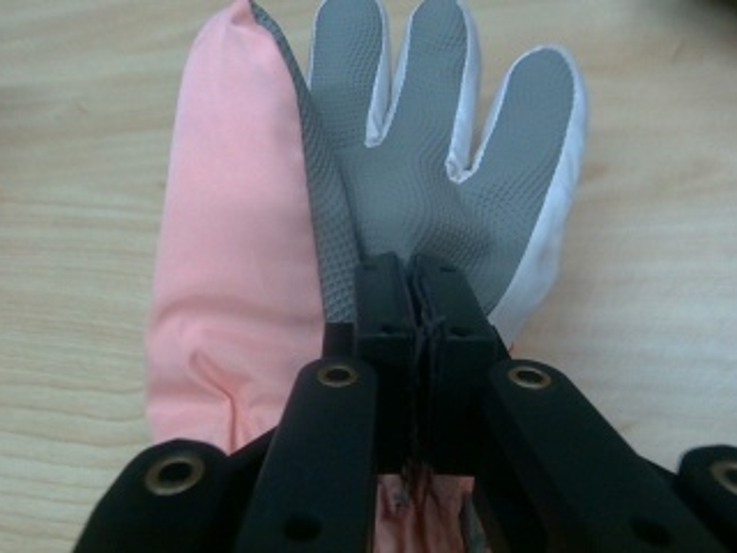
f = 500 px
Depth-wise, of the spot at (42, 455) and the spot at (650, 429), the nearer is the spot at (650, 429).
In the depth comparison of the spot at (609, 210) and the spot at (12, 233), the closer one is the spot at (609, 210).
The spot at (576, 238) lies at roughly 17.4 cm from the camera.
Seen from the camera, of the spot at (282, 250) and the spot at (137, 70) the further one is the spot at (137, 70).
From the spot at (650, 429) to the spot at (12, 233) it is 27.6 cm.
